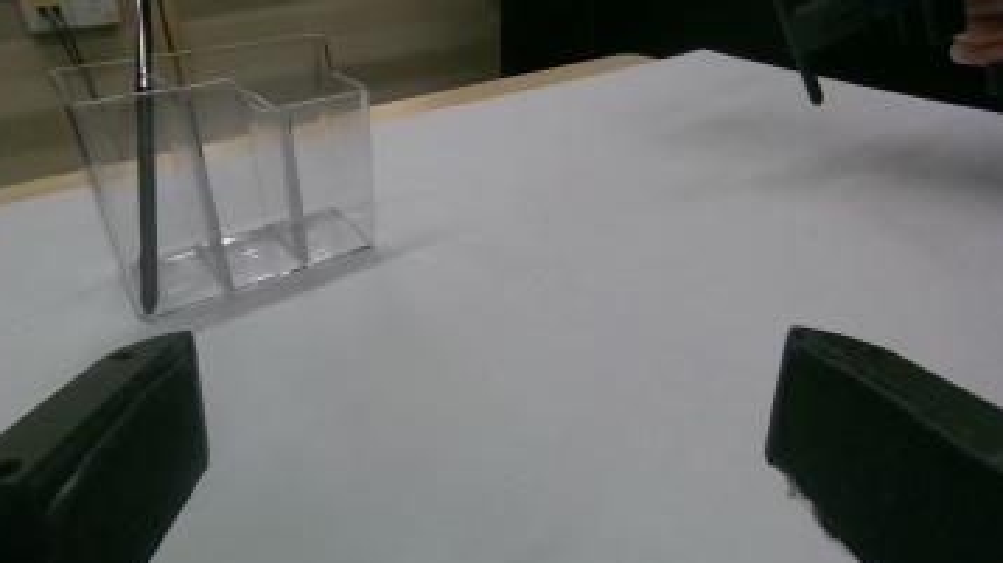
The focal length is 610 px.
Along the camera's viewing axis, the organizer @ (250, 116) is 26 cm out.
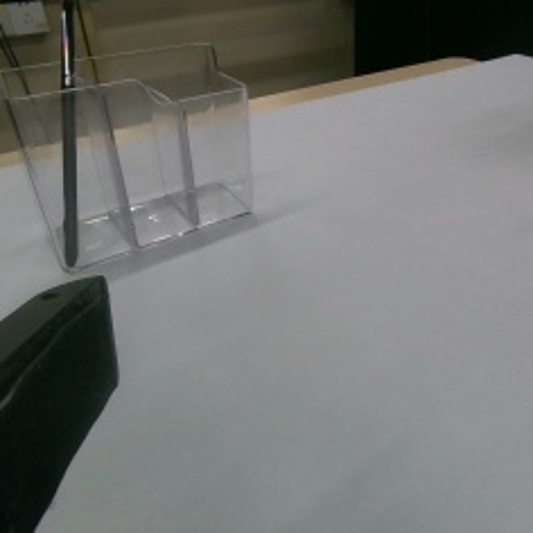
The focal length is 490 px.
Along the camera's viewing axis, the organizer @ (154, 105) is 26 cm out.
